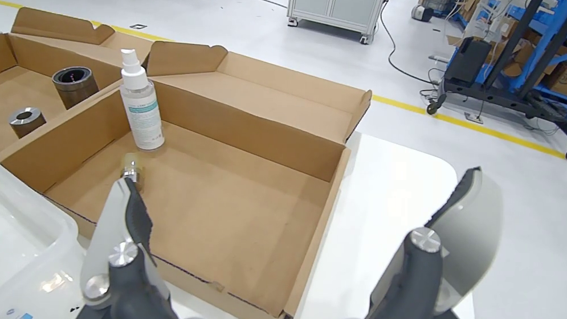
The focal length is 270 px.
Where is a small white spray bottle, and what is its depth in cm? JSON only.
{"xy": [137, 90], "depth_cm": 32.5}
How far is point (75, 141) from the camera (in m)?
0.339
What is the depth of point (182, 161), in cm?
38.1
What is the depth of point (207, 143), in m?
0.413
